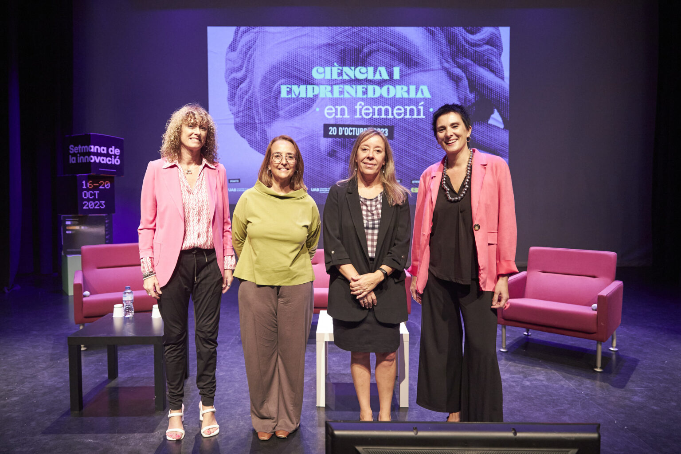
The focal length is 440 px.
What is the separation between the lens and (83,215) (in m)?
5.95

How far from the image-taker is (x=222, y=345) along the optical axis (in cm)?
383

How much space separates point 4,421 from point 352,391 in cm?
204

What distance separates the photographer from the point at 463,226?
2023 mm

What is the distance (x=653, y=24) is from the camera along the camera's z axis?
7273 mm

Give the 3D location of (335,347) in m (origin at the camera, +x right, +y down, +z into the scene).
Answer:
(-0.04, 1.04, 3.76)

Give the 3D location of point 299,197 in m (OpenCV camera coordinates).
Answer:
(-0.21, -0.15, 2.26)

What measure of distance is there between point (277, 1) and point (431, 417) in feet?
21.9

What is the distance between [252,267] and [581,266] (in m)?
3.06

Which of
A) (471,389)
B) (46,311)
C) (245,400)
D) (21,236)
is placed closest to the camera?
(471,389)

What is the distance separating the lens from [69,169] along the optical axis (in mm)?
5836

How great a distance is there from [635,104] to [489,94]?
2641mm

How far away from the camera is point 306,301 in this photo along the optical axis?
2252 mm

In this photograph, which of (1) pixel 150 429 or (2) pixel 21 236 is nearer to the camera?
(1) pixel 150 429

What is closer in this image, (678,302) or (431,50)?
(678,302)

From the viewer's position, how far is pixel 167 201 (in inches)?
85.9

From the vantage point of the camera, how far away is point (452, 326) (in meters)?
2.11

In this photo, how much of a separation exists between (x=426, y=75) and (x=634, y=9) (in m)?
3.72

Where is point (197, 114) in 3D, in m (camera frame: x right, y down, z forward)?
(-0.74, -0.58, 2.26)

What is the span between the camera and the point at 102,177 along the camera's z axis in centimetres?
597

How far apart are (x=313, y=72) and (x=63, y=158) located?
4183 mm

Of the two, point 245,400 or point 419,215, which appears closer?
point 419,215

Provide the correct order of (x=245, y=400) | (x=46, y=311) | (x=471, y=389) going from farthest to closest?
(x=46, y=311) → (x=245, y=400) → (x=471, y=389)
